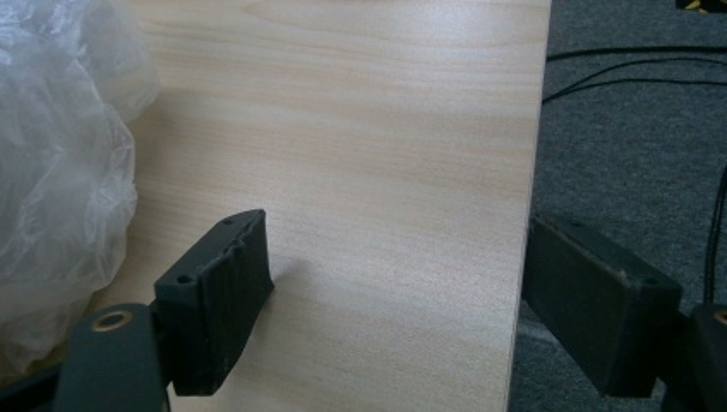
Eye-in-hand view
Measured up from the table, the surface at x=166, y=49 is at 0 inches.
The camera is 4 inches above the table.
